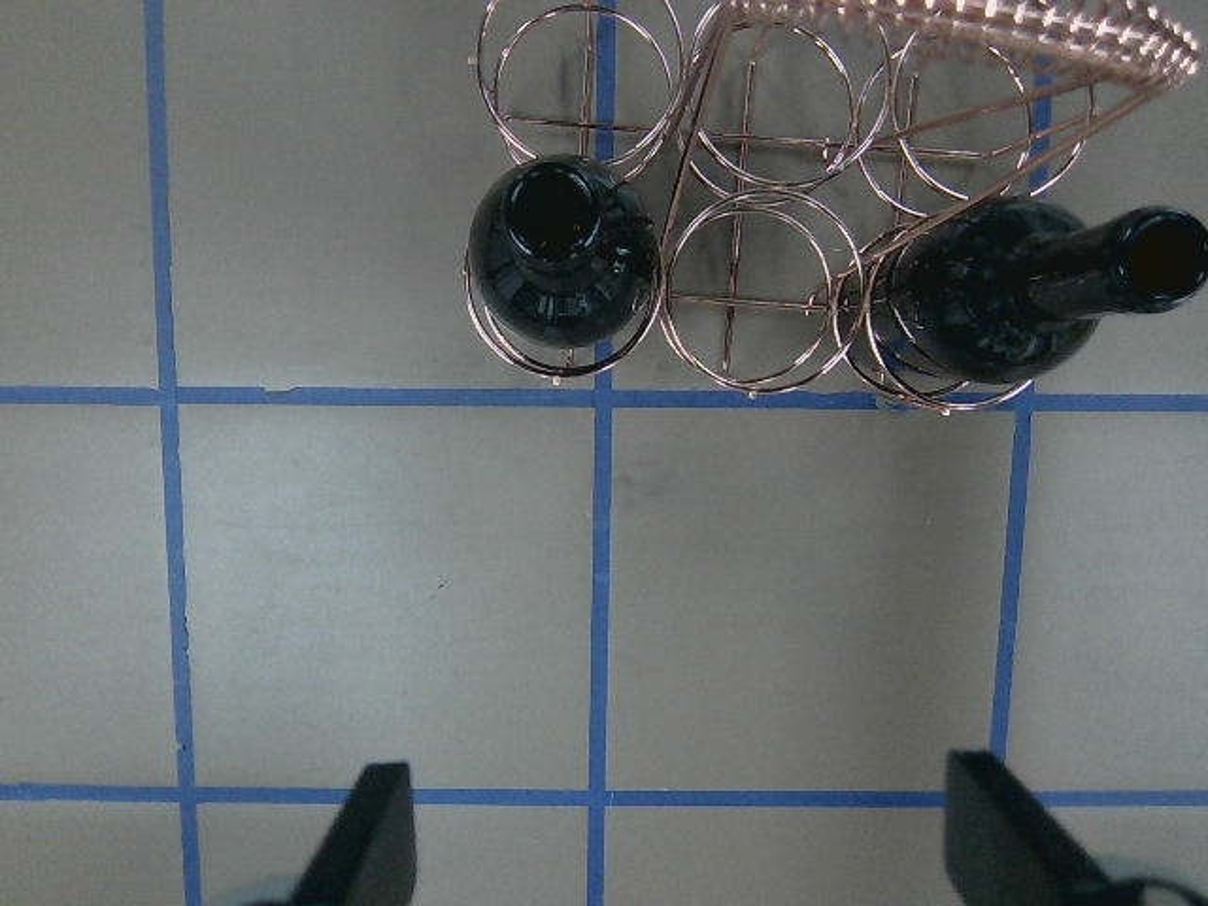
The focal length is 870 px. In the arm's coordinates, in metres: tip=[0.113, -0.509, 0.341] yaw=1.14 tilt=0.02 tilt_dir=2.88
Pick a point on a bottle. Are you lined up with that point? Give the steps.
Bottle: at (563, 246)
Where the gripper would land: (633, 512)
Offset right in the image ≈ -0.024 m
Offset up in the image ≈ 0.109 m
Image right, in the arm's axes = (cos(yaw), sin(yaw)) = (cos(1.14), sin(1.14)) = (0.418, 0.909)
Image up, in the arm's axes = (-sin(yaw), cos(yaw)) = (-0.909, 0.418)
Move = offset right · image right + offset up · image up = -0.024 · (0.418, 0.909) + 0.109 · (-0.909, 0.418) = (-0.109, 0.024) m
Goal = tip + move = (0.113, -0.509) + (-0.109, 0.024) = (0.004, -0.485) m
Length of the move = √((-0.109)² + 0.024²) = 0.112 m
Lined up (within 0.02 m)? 0.112 ≥ 0.02, so no
